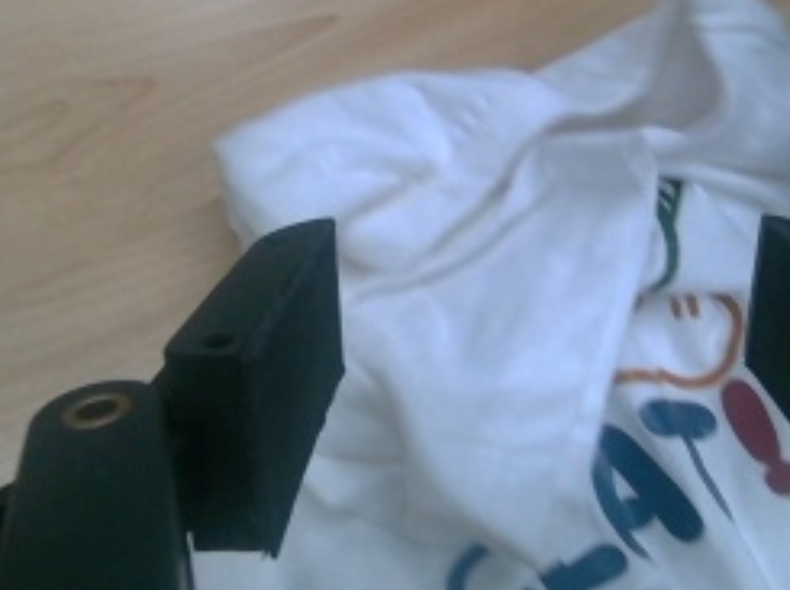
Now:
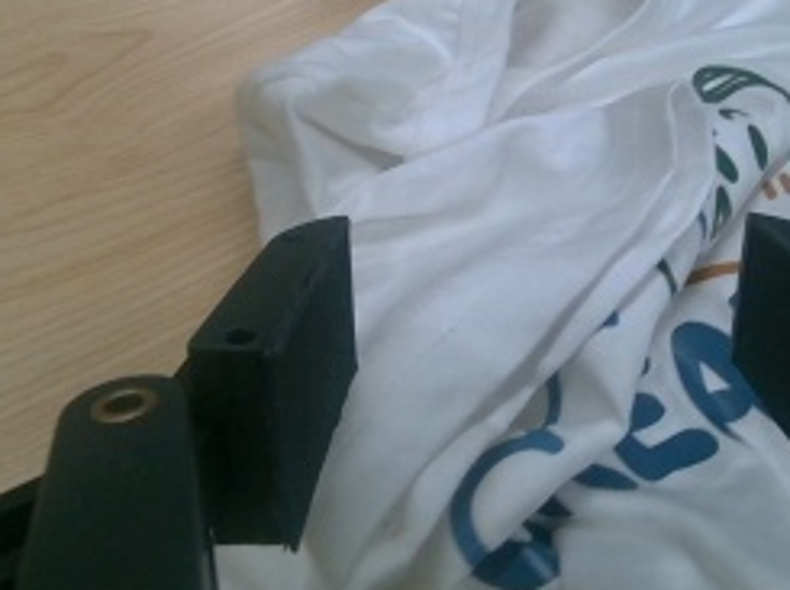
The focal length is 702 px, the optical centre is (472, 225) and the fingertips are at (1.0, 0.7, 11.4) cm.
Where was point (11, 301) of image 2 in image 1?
[26, 379]
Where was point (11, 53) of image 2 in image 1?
[11, 99]
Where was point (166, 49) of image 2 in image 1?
[170, 102]
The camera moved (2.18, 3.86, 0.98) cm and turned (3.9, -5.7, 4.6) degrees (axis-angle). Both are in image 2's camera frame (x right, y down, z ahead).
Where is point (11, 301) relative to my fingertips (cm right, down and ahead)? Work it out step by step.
Same point in image 1: (26, 379)
Lens distortion: small
Corrected for the turn = (26, 379) rotated by (-3.9, 5.7, -4.6) degrees = (126, 451)
Disparity in y = 451 - 301 = 150 px
Pixels from centre = 451 - 225 = 226 px
Depth = (focal length * move down - pixels from centre * move ahead) / disparity = (702 * 3.86 - 226 * 0.98) / 150 = (2709.72 - 221.48) / 150 = 2488.24 / 150 = 16.6 cm
Right of the camera = (x - centre x) * depth / focal length = (11 - 472) * 16.6 / 702 = -10.9 cm
Down from the camera = (y - centre y) * depth / focal length = (301 - 225) * 16.6 / 702 = 1.8 cm
From the fingertips = (right, down, depth) - fingertips = (-10.9, 1.8, 16.6) - (1.0, 0.7, 11.4) = (-11.9, 1.1, 5.2) cm
Would closing now pinch that exact spot? no
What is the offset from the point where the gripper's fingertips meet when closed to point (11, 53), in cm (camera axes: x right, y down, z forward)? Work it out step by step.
Same point in image 1: (11, 99)
Lens distortion: small
Corrected for the turn = (11, 99) rotated by (-3.9, 5.7, -4.6) degrees = (102, 186)
Disparity in y = 186 - 53 = 133 px
Pixels from centre = 186 - 225 = -39 px
Depth = (focal length * move down - pixels from centre * move ahead) / disparity = (702 * 3.86 - (-39) * 0.98) / 133 = (2709.72 - (-38.22)) / 133 = 2747.94 / 133 = 20.7 cm
Right of the camera ≈ -13.7 cm
Down from the camera ≈ -5.2 cm
From the fingertips = (right, down, depth) - fingertips = (-13.7, -5.2, 20.7) - (1.0, 0.7, 11.4) = (-14.7, -5.9, 9.3) cm
Would closing now pinch that exact spot? no
